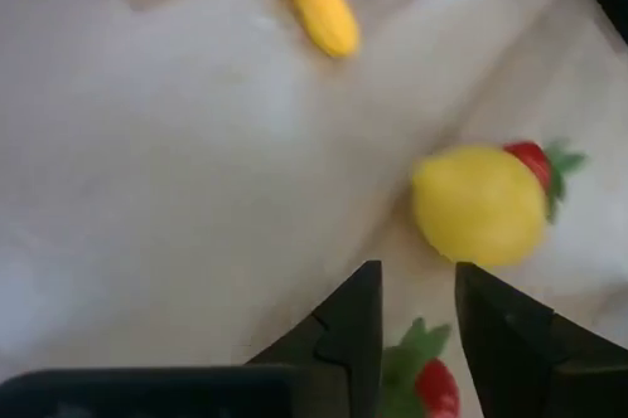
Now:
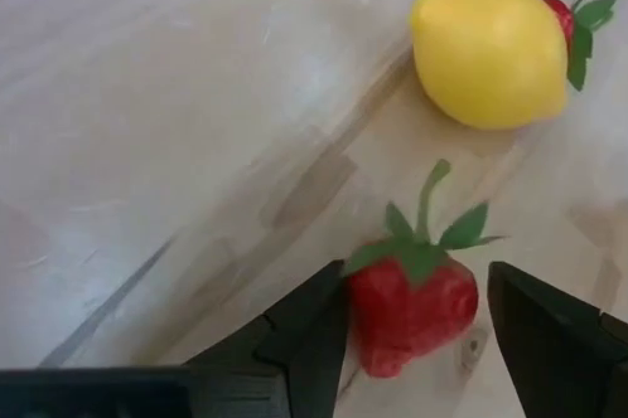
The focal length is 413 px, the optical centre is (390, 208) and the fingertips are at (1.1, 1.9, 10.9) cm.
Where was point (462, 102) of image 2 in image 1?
[456, 244]
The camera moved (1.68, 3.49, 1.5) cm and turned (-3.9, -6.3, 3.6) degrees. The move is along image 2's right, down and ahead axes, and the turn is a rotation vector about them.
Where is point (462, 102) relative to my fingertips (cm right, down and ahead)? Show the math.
Match in image 1: (456, 244)
Lens distortion: small
Without the rotation = (456, 244) rotated by (3.9, 6.3, -3.6) degrees = (505, 211)
Disparity in y = 211 − 102 = 109 px
Pixels from centre = 211 − 208 = 3 px
Depth = (focal length × move down − pixels from centre × move ahead) ÷ disparity = (413 × 3.49 − 3 × 1.5) ÷ 109 = (1441.37 − 4.5) ÷ 109 = 1436.87 ÷ 109 = 13.2 cm
Right of the camera = (x − centre x) × depth ÷ focal length = (462 − 390) × 13.2 ÷ 413 = 2.3 cm
Down from the camera = (y − centre y) × depth ÷ focal length = (102 − 208) × 13.2 ÷ 413 = -3.4 cm
Offset = (right, down, depth) − fingertips = (2.3, -3.4, 13.2) − (1.1, 1.9, 10.9) = (1.2, -5.3, 2.3) cm
Between the fingers? no
